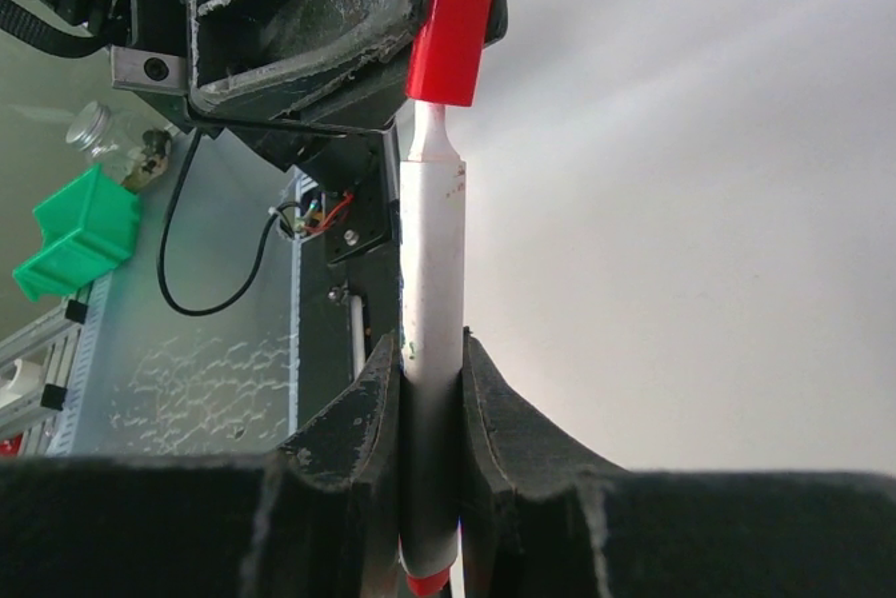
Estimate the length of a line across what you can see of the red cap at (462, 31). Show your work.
True size ≈ 1.1 cm
Opposite edges: (424, 24), (484, 35)
Apparent size = sqrt((484 - 424)^2 + (35 - 24)^2) = 61 px
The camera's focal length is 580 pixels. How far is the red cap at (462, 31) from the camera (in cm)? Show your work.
Distance = focal length * true size / apparent size = 580 * 1.1 / 61 = 10.5 cm
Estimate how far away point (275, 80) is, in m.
0.13
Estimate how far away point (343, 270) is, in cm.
52.9
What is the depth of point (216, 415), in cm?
53.6
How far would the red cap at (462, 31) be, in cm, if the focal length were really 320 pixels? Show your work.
Distance = focal length * true size / apparent size = 320 * 1.1 / 61 = 5.8 cm
